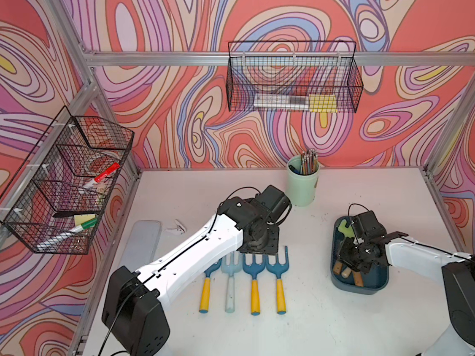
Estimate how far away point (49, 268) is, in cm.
79.3
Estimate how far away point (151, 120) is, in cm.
109.4
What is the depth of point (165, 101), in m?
1.041
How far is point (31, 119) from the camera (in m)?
0.734
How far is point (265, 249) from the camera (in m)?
0.724
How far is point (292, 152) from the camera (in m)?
1.223
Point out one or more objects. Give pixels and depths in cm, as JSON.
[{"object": "pens in cup", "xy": [309, 158], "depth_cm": 101.1}, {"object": "yellow item in basket", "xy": [328, 101], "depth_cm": 92.9}, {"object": "clear box in basket", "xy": [284, 102], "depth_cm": 83.6}, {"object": "black wire side basket", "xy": [54, 204], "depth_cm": 75.2}, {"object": "black wire back basket", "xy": [288, 76], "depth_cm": 98.3}]
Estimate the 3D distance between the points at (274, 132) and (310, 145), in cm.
15.1
